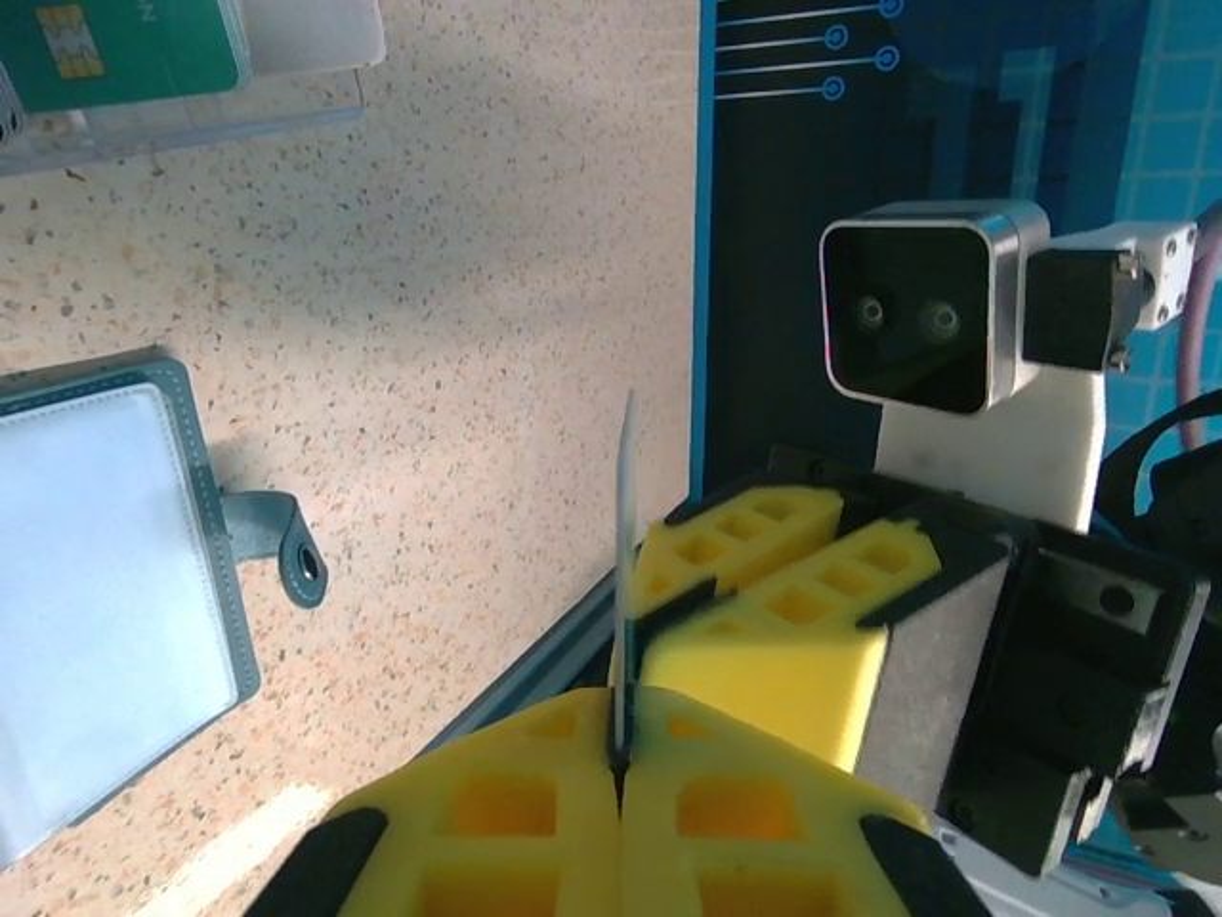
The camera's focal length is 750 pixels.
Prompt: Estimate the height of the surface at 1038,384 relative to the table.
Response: 0.206 m

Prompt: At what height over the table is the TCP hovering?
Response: 0.153 m

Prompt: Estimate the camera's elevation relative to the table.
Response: 0.185 m

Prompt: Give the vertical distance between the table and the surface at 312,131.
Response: 0.000 m

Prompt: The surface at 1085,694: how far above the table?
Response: 0.219 m

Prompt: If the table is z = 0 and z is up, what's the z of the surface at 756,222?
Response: 0.033 m

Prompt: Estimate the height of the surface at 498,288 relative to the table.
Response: 0.000 m

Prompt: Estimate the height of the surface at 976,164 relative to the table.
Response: 0.200 m

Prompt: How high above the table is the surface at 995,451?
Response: 0.200 m

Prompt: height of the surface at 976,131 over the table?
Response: 0.197 m

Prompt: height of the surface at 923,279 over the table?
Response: 0.181 m

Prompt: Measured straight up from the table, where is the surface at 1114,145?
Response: 0.289 m

